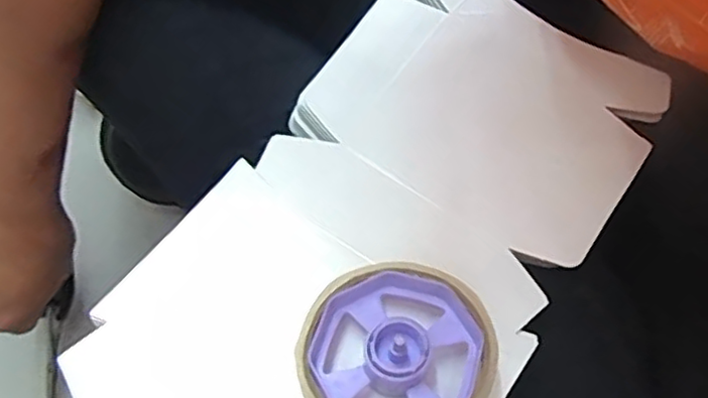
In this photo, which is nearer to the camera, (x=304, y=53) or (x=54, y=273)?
(x=304, y=53)

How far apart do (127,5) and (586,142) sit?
0.261 meters

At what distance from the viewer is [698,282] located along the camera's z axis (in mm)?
407

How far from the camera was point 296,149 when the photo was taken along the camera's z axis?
366mm

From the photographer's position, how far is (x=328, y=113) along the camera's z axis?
0.376m

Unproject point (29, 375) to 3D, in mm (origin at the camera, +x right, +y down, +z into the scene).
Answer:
(-254, 142, 543)

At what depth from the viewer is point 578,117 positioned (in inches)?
14.44

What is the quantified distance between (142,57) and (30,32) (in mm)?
58

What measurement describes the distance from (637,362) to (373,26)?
27.1cm

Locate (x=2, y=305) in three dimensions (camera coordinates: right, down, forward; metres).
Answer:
(-0.220, 0.070, 0.440)

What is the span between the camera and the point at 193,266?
336 mm

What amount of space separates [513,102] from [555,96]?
0.081ft

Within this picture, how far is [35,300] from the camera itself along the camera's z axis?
1.476ft

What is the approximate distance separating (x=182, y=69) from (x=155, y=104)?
2.5 centimetres

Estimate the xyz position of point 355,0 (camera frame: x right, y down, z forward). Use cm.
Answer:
(0.3, -11.9, 40.9)

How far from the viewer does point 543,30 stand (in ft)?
1.275

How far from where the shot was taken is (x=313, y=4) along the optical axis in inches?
15.87

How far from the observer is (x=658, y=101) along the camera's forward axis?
1.186 ft

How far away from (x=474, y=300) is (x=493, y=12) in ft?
0.623
